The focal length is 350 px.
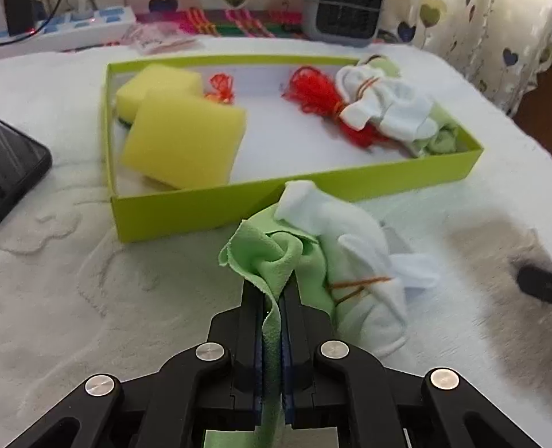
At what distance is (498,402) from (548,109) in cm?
102.3

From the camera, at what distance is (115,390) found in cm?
6.5

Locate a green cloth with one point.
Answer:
[267, 258]

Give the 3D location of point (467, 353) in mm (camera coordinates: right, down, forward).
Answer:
(110, 77, 173)

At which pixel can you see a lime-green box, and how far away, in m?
(199,211), 0.178 m

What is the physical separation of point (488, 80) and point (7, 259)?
1082mm

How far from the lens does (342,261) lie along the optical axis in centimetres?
16.0

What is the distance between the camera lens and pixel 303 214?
0.167 m

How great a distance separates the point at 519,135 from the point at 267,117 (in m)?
0.349

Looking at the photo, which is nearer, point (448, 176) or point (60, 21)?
point (448, 176)

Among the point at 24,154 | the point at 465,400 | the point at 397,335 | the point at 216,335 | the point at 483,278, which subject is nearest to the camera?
the point at 465,400

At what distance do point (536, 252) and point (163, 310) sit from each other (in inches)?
9.43

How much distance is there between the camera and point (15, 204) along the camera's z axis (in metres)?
0.175

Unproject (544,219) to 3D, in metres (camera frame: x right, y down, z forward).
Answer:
(0.258, 0.004, 0.269)

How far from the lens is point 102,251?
6.87 inches

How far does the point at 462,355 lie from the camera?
0.565 feet

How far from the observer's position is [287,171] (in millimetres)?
235

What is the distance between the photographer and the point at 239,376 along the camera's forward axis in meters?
0.076

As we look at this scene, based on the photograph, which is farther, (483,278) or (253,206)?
(483,278)
